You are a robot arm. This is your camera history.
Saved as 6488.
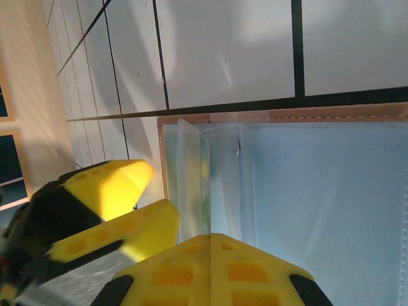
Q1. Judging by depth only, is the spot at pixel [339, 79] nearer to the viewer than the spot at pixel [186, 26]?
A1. Yep

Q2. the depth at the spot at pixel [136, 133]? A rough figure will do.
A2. Somewhere near 226 millimetres.

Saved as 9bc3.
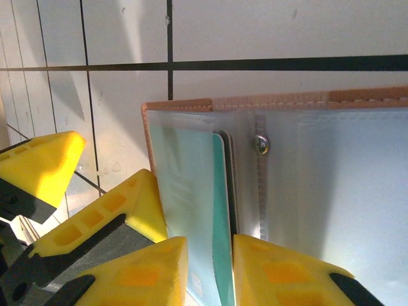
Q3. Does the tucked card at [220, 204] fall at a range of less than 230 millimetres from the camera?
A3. Yep

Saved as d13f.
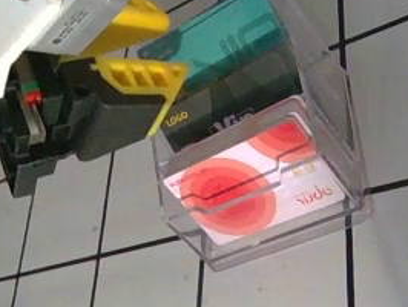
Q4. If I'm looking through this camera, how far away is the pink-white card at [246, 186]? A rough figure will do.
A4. Approximately 318 millimetres.

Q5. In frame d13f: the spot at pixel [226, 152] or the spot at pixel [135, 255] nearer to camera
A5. That's the spot at pixel [226, 152].

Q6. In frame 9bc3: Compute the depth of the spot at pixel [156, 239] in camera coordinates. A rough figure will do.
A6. 120 millimetres from the camera.

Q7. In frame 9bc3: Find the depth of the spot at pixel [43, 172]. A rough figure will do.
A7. Estimated at 191 millimetres.

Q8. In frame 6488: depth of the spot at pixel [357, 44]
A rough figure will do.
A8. I'd say 70 millimetres.

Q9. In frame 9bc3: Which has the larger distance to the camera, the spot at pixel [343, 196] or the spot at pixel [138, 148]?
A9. The spot at pixel [138, 148] is deeper.

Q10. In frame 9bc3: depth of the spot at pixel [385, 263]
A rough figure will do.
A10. It's roughly 73 millimetres from the lens.

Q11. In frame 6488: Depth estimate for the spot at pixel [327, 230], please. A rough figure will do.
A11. That's 89 millimetres.

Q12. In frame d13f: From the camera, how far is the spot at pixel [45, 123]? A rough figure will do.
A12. The depth is 268 millimetres.

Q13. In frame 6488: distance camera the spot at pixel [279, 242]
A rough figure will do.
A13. I'd say 110 millimetres.

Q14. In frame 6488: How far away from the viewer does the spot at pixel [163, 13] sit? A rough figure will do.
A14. The spot at pixel [163, 13] sits about 150 millimetres away.

